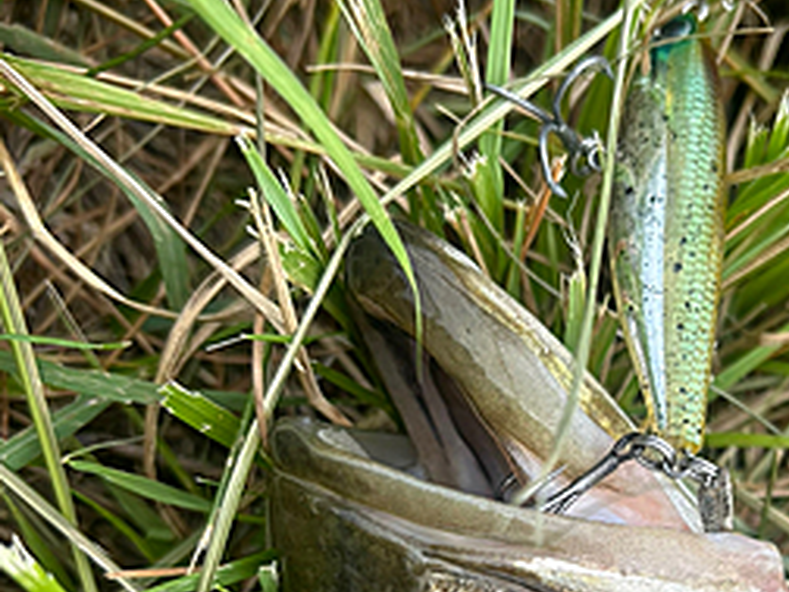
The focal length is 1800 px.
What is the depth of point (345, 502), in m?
0.29
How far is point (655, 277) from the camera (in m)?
0.33
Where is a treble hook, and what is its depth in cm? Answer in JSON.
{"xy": [662, 465], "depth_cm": 31.5}
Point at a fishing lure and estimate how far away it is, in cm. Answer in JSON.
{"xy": [665, 252], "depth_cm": 33.1}
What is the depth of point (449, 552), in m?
0.29
